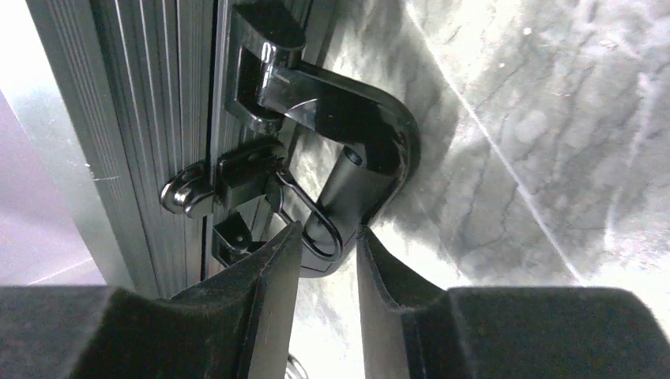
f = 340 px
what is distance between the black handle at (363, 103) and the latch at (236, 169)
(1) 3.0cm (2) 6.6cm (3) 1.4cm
2
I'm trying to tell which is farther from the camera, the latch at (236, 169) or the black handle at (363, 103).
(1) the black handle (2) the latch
2
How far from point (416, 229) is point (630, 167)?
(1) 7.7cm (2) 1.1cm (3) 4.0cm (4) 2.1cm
1
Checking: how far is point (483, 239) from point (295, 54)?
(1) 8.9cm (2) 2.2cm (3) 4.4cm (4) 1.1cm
1
